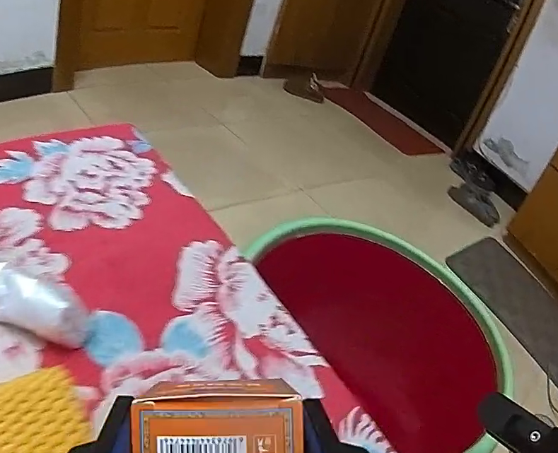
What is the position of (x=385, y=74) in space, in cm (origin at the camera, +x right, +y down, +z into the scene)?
(72.7, -103.1, 274.7)

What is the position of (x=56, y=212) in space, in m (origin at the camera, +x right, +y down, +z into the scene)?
(-0.159, -0.015, 0.285)

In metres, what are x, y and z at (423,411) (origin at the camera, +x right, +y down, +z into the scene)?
(0.151, 0.179, 0.393)

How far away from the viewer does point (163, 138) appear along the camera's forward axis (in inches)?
60.36

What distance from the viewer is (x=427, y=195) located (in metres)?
1.84

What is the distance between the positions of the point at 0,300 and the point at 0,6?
162.6cm

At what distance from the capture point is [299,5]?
2.18 m

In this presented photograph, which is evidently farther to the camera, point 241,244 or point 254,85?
point 254,85

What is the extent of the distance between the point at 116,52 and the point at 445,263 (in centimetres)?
176.4

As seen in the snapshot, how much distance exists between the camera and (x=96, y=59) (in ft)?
6.20

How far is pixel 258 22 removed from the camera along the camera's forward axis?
84.45 inches

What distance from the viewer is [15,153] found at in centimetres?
32.9

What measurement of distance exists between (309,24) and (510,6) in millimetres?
1192

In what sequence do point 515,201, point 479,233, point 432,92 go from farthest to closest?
point 432,92, point 515,201, point 479,233

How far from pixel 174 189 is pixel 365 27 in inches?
103.75

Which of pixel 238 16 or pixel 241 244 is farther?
pixel 238 16

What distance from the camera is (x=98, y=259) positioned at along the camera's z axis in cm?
26.3

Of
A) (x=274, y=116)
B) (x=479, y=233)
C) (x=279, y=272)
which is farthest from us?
(x=274, y=116)

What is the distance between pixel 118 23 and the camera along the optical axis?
1.85 metres

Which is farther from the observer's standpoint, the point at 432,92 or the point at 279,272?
the point at 432,92

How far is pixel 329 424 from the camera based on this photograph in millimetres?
100

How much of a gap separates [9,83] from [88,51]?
48.3 centimetres

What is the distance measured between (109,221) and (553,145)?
7.496ft
